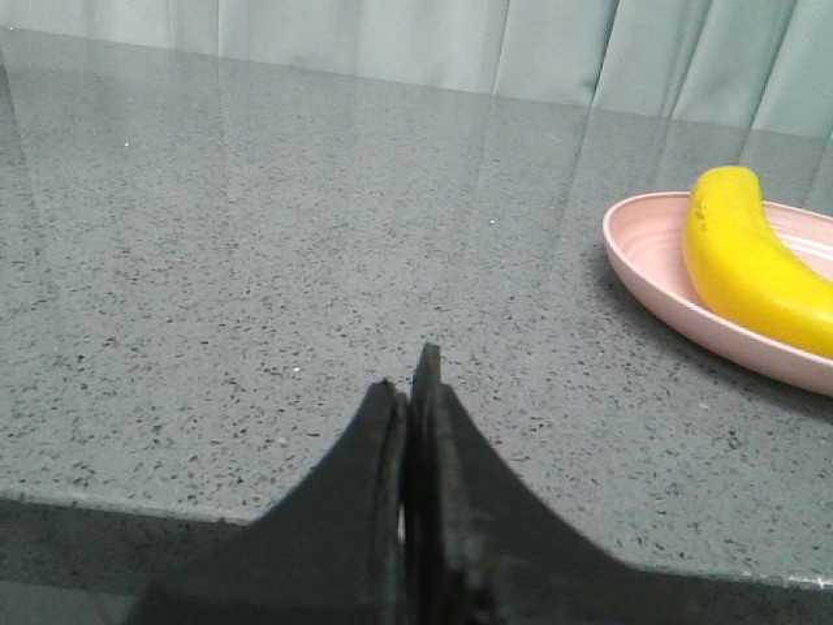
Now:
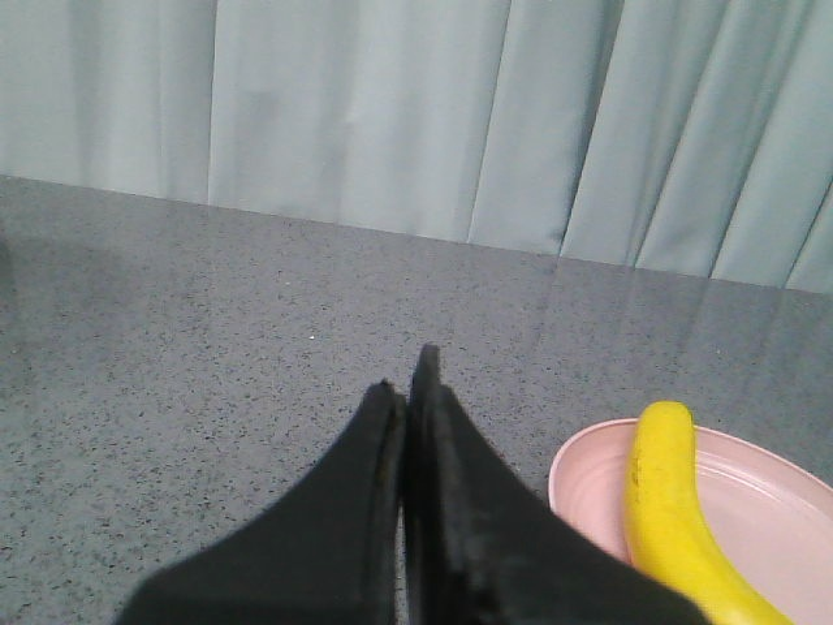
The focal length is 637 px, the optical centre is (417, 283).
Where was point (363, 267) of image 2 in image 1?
[385, 104]
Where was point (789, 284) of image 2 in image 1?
[832, 134]
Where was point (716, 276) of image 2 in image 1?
[757, 126]
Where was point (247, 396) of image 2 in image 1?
[271, 178]
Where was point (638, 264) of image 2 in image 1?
[675, 114]
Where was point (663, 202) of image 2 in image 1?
[703, 41]
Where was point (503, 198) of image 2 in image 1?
[531, 41]
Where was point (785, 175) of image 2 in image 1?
out of view
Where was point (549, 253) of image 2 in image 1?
[581, 104]
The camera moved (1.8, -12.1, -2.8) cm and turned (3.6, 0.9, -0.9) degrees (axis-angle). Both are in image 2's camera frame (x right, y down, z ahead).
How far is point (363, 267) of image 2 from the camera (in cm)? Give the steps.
Match in image 1: (385, 104)
Lens distortion: small
Corrected for the turn = (385, 104) rotated by (-3.6, -0.9, 0.9) degrees = (378, 146)
Parallax in y = 146 − 267 = -121 px
Pixels from centre = 146 − 283 = -137 px
Depth = (focal length × move down − pixels from centre × move ahead) / parallax = (637 × (-12.1) − (-137) × (-2.8)) / (-121) = (-7707.7 − 383.6) / (-121) = -8091.3 / (-121) = 66.9 cm
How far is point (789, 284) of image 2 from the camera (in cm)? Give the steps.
Match in image 1: (832, 134)
Lens distortion: small
Corrected for the turn = (832, 134) rotated by (-3.6, -0.9, 0.9) degrees = (815, 183)
Parallax in y = 183 − 284 = -101 px
Pixels from centre = 183 − 283 = -100 px
Depth = (focal length × move down − pixels from centre × move ahead) / parallax = (637 × (-12.1) − (-100) × (-2.8)) / (-101) = (-7707.7 − 280) / (-101) = -7987.7 / (-101) = 79.1 cm
